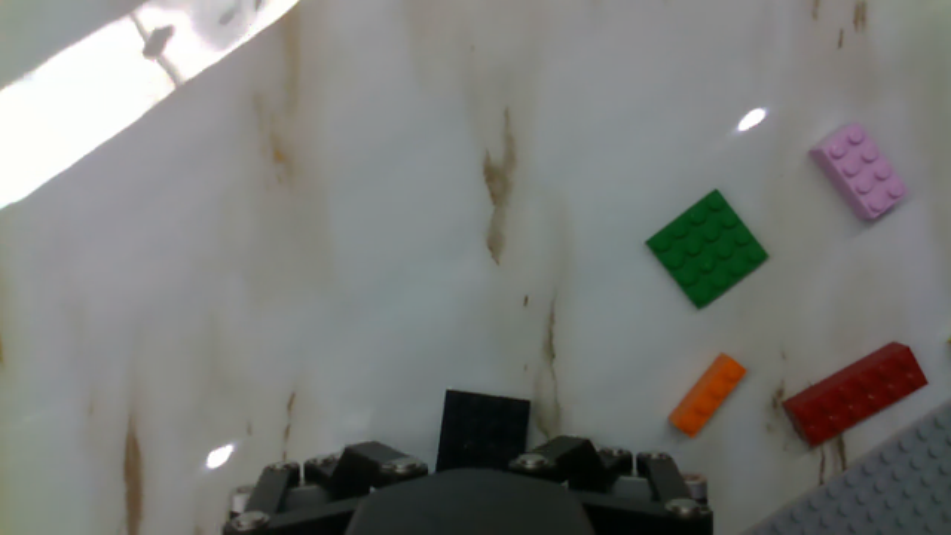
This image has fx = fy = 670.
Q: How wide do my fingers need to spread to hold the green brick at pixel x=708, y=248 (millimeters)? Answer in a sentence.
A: Measured across, the green brick at pixel x=708, y=248 comes to 32 millimeters.
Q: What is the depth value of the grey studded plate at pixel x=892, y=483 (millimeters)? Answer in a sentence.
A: Relative to the camera, the grey studded plate at pixel x=892, y=483 sits at a depth of 253 millimeters.
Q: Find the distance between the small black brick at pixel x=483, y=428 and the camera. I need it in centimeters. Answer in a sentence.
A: From where the picture was taken, the small black brick at pixel x=483, y=428 is about 25 centimeters away.
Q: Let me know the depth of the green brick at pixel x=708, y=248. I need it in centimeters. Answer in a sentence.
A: The green brick at pixel x=708, y=248 sits 25 centimeters from the camera.
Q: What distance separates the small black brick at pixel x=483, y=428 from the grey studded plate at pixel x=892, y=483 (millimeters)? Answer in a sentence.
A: The direct distance between the small black brick at pixel x=483, y=428 and the grey studded plate at pixel x=892, y=483 works out to 155 millimeters.
